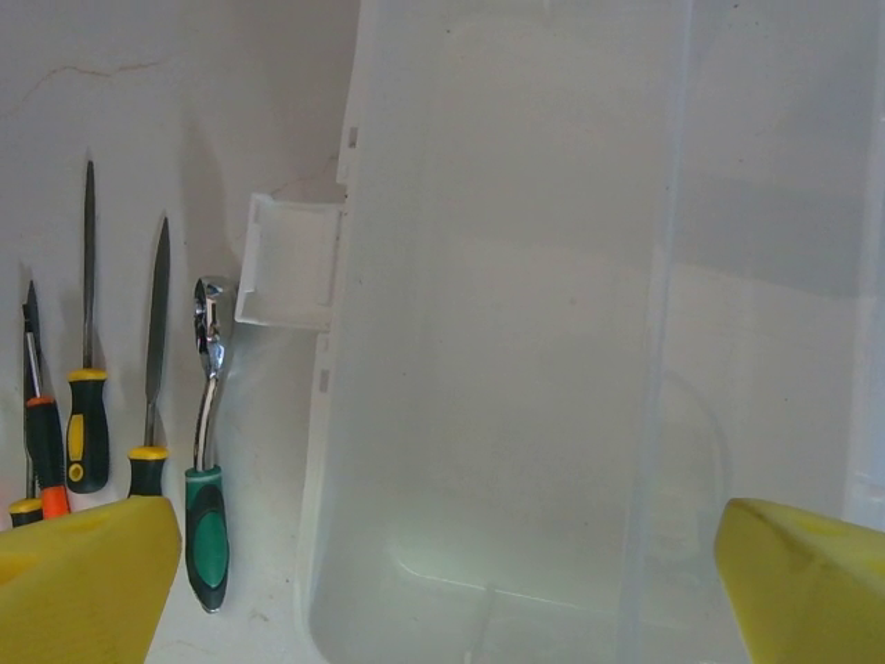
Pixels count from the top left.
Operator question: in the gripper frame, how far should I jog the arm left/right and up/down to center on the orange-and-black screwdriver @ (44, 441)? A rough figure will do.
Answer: 20 centimeters to the left and 10 centimeters down
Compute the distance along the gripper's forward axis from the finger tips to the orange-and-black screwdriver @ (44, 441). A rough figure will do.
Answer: around 15 centimeters
